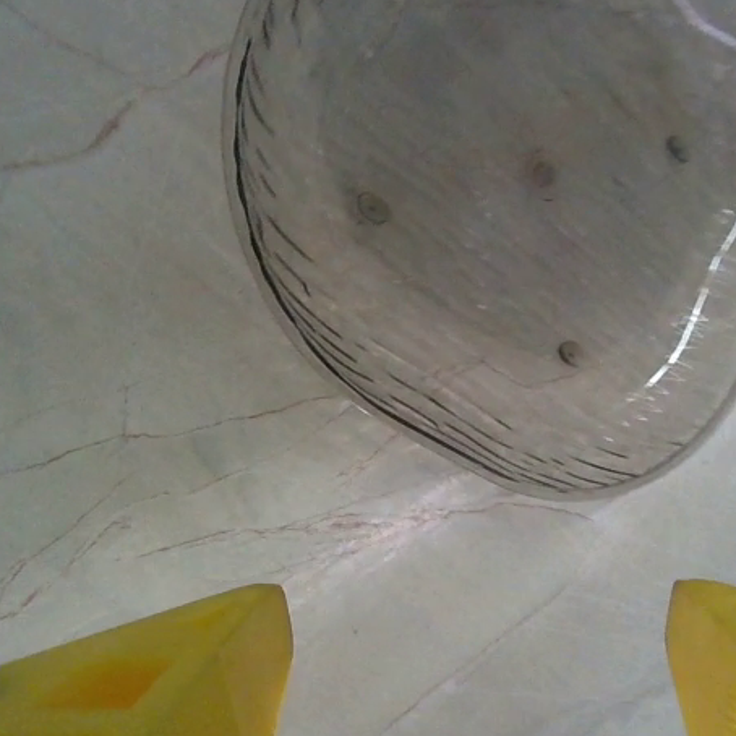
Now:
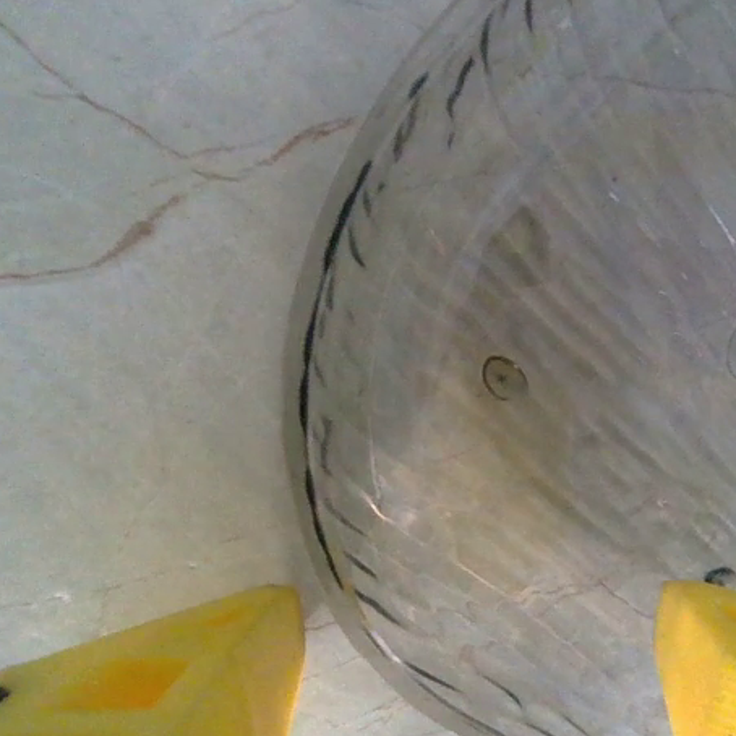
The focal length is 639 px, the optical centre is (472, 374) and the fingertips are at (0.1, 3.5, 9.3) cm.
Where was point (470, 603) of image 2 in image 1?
[394, 372]
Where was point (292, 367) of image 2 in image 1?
[231, 202]
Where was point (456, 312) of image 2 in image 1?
[330, 161]
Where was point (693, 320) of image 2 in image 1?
[494, 158]
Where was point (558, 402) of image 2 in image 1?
[416, 224]
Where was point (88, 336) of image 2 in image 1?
[85, 201]
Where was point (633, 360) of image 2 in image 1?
[460, 190]
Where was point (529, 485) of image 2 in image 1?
[410, 287]
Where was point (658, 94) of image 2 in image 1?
[428, 7]
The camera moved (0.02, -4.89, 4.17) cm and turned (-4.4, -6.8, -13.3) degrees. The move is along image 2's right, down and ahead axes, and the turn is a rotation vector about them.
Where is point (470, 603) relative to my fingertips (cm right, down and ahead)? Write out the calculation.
Same point in image 1: (394, 372)
Lens distortion: small
With the camera's turn undone = (394, 372) rotated by (4.4, 6.8, 13.3) degrees = (478, 314)
Shift in y = 314 − 603 = -289 px
Pixels from centre = 314 − 374 = -60 px
Depth = (focal length × move down − pixels from centre × move ahead) ÷ shift = (639 × (-4.89) − (-60) × 4.17) ÷ (-289) = (-3124.71 − (-250.2)) ÷ (-289) = -2874.51 ÷ (-289) = 9.9 cm
Right of the camera = (x − centre x) × depth ÷ focal length = (470 − 472) × 9.9 ÷ 639 = 0.0 cm
Down from the camera = (y − centre y) × depth ÷ focal length = (603 − 374) × 9.9 ÷ 639 = 3.5 cm
Offset = (right, down, depth) − fingertips = (0.0, 3.5, 9.9) − (0.1, 3.5, 9.3) = (-0.1, 0.0, 0.6) cm
Between the fingers? maybe
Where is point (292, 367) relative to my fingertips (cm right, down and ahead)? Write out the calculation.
Same point in image 1: (231, 202)
Lens distortion: small
With the camera's turn undone = (231, 202) rotated by (4.4, 6.8, 13.3) degrees = (359, 113)
Shift in y = 113 − 367 = -254 px
Pixels from centre = 113 − 374 = -261 px
Depth = (focal length × move down − pixels from centre × move ahead) ÷ shift = (639 × (-4.89) − (-261) × 4.17) ÷ (-254) = (-3124.71 − (-1088.37)) ÷ (-254) = -2036.34 ÷ (-254) = 8.0 cm
Right of the camera = (x − centre x) × depth ÷ focal length = (292 − 472) × 8.0 ÷ 639 = -2.3 cm
Down from the camera = (y − centre y) × depth ÷ focal length = (367 − 374) × 8.0 ÷ 639 = -0.1 cm
Offset = (right, down, depth) − fingertips = (-2.3, -0.1, 8.0) − (0.1, 3.5, 9.3) = (-2.4, -3.6, -1.3) cm
Between the fingers? no
